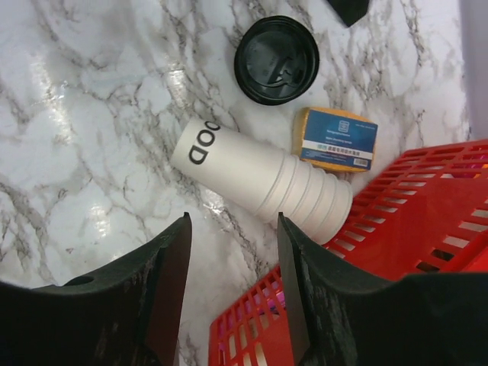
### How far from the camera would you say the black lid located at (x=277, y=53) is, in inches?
About 13.5in

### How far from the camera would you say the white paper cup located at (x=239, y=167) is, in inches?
About 12.2in

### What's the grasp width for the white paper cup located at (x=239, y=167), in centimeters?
About 6.6cm

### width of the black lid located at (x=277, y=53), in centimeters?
About 9.1cm

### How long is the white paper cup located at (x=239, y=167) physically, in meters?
About 0.107m

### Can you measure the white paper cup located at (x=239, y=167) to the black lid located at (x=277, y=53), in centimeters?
About 14.3cm

